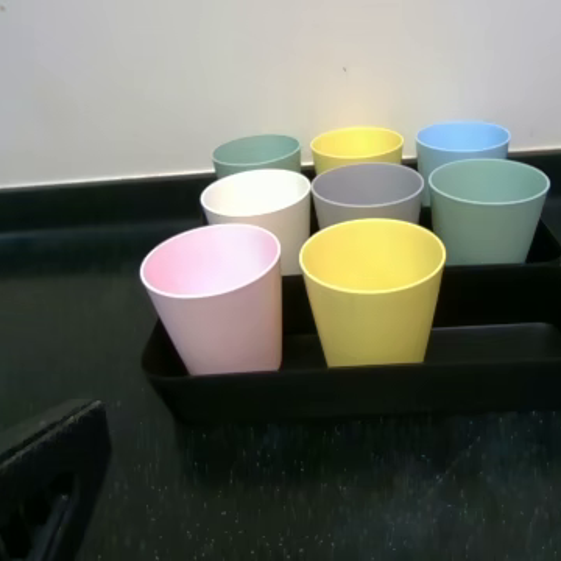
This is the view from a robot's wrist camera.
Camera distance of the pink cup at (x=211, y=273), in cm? about 31.3 centimetres
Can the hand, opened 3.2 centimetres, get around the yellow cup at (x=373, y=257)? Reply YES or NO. NO
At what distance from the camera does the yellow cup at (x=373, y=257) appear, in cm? about 30.6 centimetres
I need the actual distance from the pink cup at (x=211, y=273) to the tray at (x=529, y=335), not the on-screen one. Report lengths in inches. about 8.3 inches
